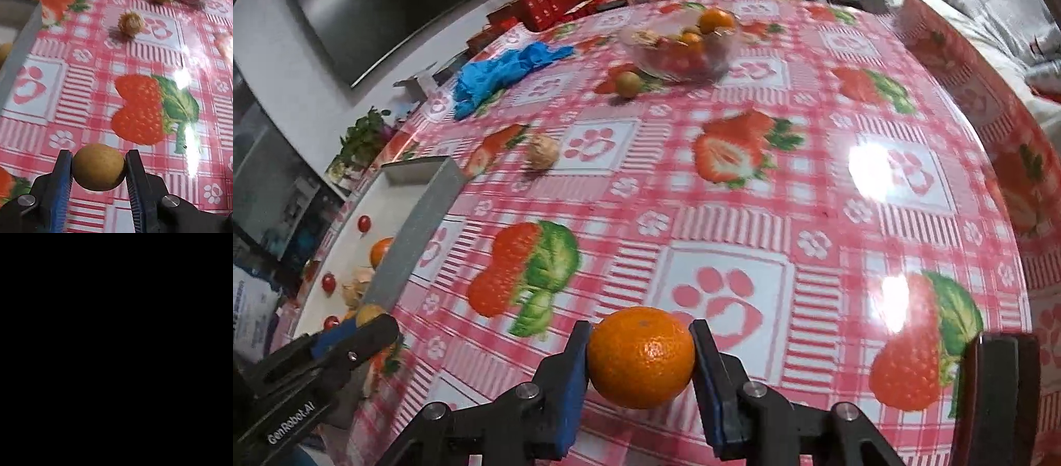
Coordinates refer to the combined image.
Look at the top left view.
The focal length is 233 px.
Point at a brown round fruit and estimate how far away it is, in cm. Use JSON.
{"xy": [98, 167], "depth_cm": 10.4}
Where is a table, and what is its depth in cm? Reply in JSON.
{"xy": [172, 50], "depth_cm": 25.7}
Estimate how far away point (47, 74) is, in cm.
21.1
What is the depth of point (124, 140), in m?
0.183
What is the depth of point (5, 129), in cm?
17.3
